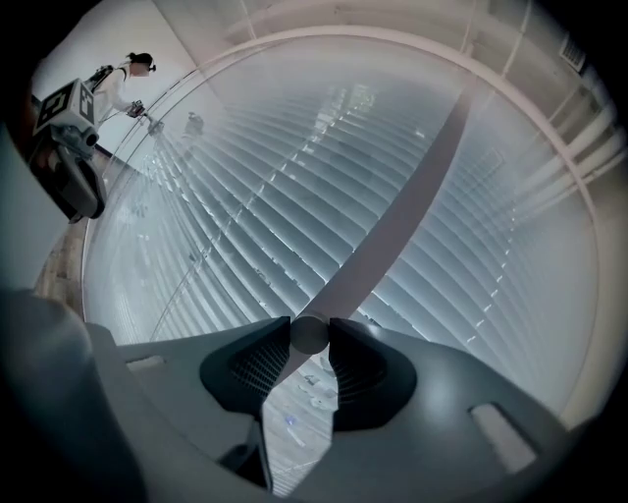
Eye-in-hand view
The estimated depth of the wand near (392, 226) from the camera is 13 cm.
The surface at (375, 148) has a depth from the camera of 18 cm.
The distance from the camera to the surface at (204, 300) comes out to 17 cm.
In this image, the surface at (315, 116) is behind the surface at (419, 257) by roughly 9 cm.
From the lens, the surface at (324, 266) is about 15 cm away.
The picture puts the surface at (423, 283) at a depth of 13 cm.
